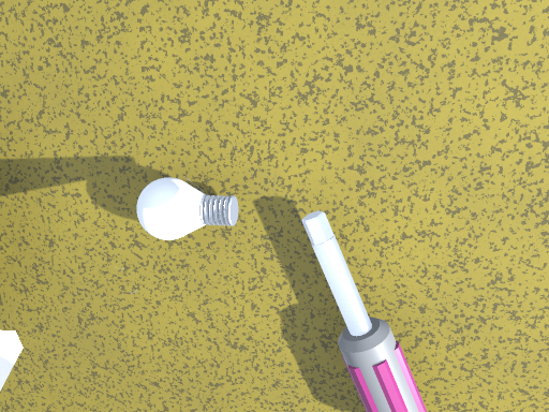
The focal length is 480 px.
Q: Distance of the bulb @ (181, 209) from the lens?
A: 17.8 centimetres
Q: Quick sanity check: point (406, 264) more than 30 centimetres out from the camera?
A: Nope
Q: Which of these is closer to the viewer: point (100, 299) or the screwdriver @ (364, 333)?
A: The screwdriver @ (364, 333)
